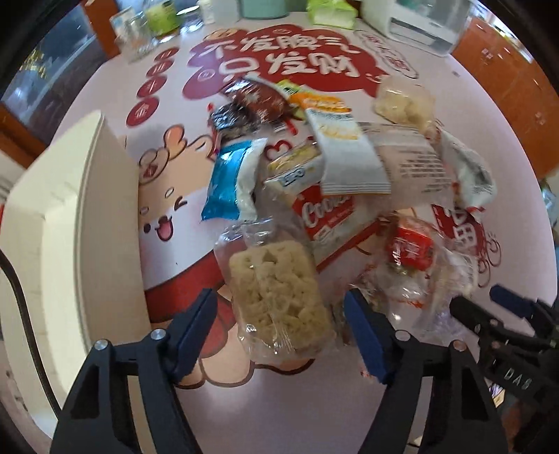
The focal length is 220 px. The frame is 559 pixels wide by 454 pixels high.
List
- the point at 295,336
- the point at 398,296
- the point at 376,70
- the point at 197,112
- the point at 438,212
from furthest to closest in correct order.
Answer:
1. the point at 376,70
2. the point at 197,112
3. the point at 438,212
4. the point at 398,296
5. the point at 295,336

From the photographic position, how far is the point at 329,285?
160 millimetres

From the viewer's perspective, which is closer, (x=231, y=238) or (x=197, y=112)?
(x=231, y=238)

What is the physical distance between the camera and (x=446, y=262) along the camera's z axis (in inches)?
5.38

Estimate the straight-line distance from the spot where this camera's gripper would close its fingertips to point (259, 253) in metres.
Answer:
0.03

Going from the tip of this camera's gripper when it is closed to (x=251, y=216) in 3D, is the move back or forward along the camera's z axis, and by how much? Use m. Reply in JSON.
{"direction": "forward", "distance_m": 0.023}

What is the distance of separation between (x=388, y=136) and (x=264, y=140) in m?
0.11

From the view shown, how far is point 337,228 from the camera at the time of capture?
151 millimetres

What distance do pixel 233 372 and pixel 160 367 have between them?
0.361 feet

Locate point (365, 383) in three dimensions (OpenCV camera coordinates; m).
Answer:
(0.073, 0.123, 0.139)

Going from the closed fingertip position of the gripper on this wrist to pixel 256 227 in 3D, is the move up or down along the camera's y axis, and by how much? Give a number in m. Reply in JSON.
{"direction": "up", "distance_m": 0.041}

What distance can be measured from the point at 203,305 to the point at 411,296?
0.16m

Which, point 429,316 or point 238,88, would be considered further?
point 238,88

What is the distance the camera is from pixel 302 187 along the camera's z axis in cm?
14.9

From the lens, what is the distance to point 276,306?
128 millimetres

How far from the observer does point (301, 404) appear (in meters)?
0.14

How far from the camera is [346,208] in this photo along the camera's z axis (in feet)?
0.49

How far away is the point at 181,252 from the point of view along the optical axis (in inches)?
6.55

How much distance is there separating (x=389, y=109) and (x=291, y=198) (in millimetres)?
175

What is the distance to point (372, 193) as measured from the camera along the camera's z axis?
0.13 meters

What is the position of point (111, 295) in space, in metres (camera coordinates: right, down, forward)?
(-0.110, 0.039, 0.107)

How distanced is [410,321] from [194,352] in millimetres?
169

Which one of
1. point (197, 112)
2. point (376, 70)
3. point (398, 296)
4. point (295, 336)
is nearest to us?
point (295, 336)

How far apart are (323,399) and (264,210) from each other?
0.525ft

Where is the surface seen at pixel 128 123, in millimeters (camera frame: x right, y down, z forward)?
(-205, -155, 210)

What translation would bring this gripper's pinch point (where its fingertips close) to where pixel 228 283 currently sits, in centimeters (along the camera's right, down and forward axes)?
(-3.5, -0.2, 1.5)

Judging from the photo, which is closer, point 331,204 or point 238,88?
point 331,204
